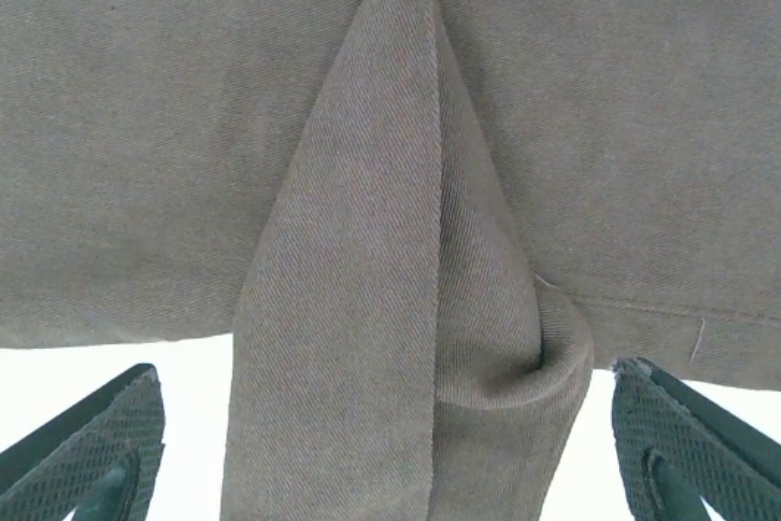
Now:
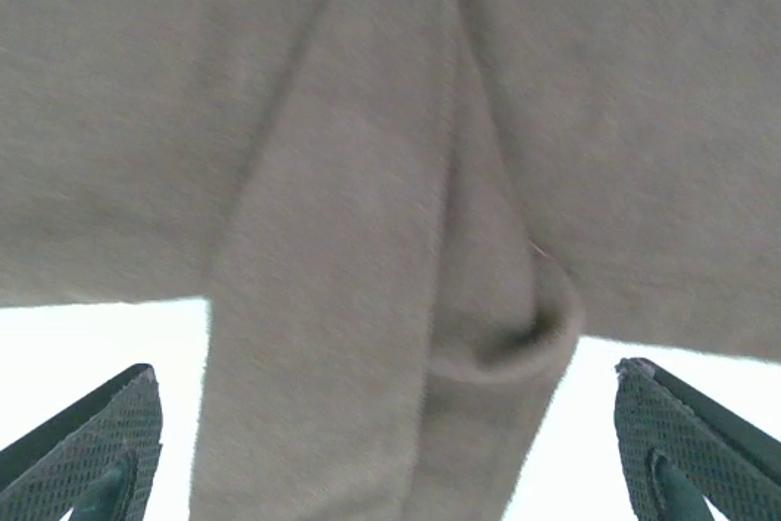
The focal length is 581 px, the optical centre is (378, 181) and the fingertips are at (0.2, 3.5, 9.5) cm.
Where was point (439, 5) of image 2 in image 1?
[423, 59]
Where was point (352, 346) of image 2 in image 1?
[363, 375]
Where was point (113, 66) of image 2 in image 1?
[151, 129]
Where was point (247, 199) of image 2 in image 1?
[264, 241]
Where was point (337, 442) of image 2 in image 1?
[355, 467]
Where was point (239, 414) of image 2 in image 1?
[262, 439]
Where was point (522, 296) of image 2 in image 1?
[527, 324]
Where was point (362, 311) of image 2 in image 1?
[370, 341]
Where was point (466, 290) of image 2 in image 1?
[472, 320]
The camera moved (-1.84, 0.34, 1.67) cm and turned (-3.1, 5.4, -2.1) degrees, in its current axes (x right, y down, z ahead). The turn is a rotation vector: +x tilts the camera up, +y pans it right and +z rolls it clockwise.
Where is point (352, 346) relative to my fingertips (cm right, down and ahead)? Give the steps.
Match in image 1: (363, 375)
Lens distortion: small
With the camera's turn undone = (363, 375) rotated by (3.1, -5.4, 2.1) degrees = (302, 340)
Parallax in x = 302 - 352 = -50 px
Pixels from centre = 302 - 378 = -76 px
Depth = (focal length * move right - pixels from centre * move ahead) / parallax = (581 * (-1.84) - (-76) * 1.67) / (-50) = (-1069.04 - (-126.92)) / (-50) = -942.12 / (-50) = 18.8 cm
Right of the camera = (x - centre x) * depth / focal length = (352 - 378) * 18.8 / 581 = -0.8 cm
Down from the camera = (y - centre y) * depth / focal length = (346 - 181) * 18.8 / 581 = 5.3 cm
From the fingertips = (right, down, depth) - fingertips = (-0.8, 5.3, 18.8) - (0.2, 3.5, 9.5) = (-1.0, 1.8, 9.3) cm
Would closing now pinch that exact spot? no
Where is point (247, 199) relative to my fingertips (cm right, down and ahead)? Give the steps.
Match in image 1: (264, 241)
Lens distortion: small
With the camera's turn undone = (264, 241) rotated by (3.1, -5.4, 2.1) degrees = (205, 205)
Parallax in x = 205 - 247 = -42 px
Pixels from centre = 205 - 378 = -173 px
Depth = (focal length * move right - pixels from centre * move ahead) / parallax = (581 * (-1.84) - (-173) * 1.67) / (-42) = (-1069.04 - (-288.91)) / (-42) = -780.13 / (-42) = 18.6 cm
Right of the camera = (x - centre x) * depth / focal length = (247 - 378) * 18.6 / 581 = -4.2 cm
Down from the camera = (y - centre y) * depth / focal length = (199 - 181) * 18.6 / 581 = 0.6 cm
From the fingertips = (right, down, depth) - fingertips = (-4.2, 0.6, 18.6) - (0.2, 3.5, 9.5) = (-4.4, -2.9, 9.1) cm
Would closing now pinch that exact spot? no
